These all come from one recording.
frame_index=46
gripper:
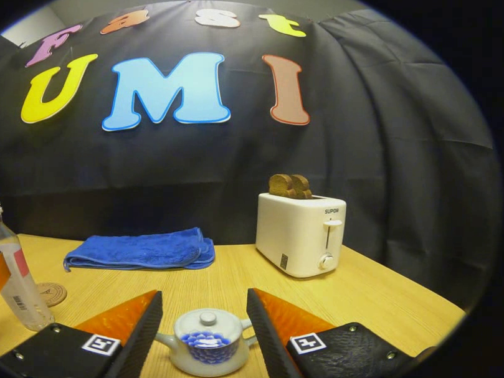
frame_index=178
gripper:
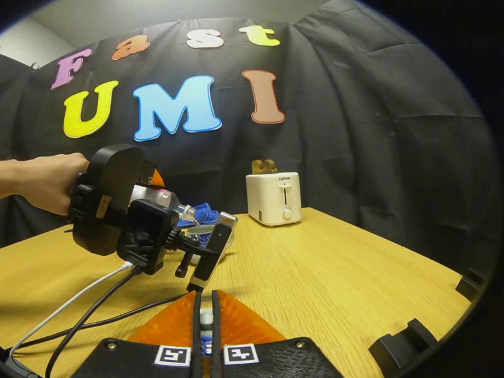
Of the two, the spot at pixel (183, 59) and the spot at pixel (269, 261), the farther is the spot at pixel (183, 59).
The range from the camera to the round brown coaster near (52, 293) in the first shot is 14 cm.
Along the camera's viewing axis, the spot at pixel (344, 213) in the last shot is 72 cm out.
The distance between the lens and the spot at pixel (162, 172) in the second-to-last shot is 44 cm.
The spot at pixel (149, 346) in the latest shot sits 5 cm from the camera.
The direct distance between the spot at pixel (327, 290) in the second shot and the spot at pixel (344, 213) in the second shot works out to 57 cm.
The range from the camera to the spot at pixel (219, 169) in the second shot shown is 70 cm.
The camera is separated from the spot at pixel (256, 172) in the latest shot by 62 cm.
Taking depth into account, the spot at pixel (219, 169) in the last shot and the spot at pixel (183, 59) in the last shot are 60 cm apart.
